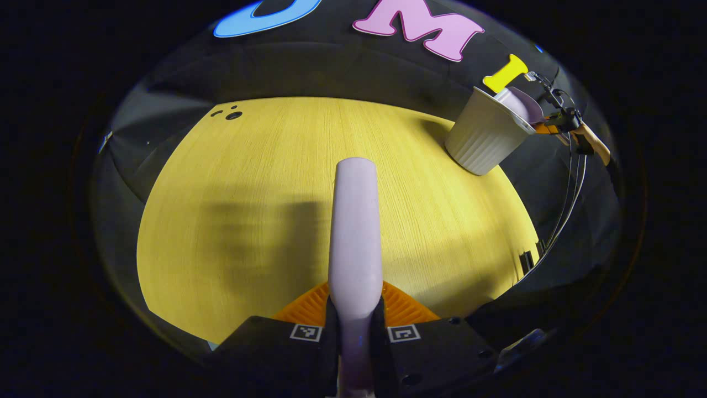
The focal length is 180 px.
distance camera the yellow wooden table at pixel (248, 193)
Report lengths in meters. A rough figure will do.

Around 0.28 m.

Distance, the lilac broom handle at pixel (357, 221) to the white ribbed garbage bin at pixel (486, 138)? Report lengths in meters. A rough figure will do.

Around 0.46 m.

What's the depth to the white ribbed garbage bin at pixel (486, 138)? Report lengths in meters. A rough figure will do.

Around 0.34 m.

How far is the lilac broom handle at pixel (357, 221) from me, looking through this camera? Report lengths in meters. A rough figure will do.

Around 0.13 m.

Please tell me whether the spot at (409, 118) or the spot at (285, 297) is farther from the camera.

The spot at (409, 118).

Depth check: which is nearer the camera, the spot at (315, 263) or the spot at (349, 207)?

The spot at (349, 207).

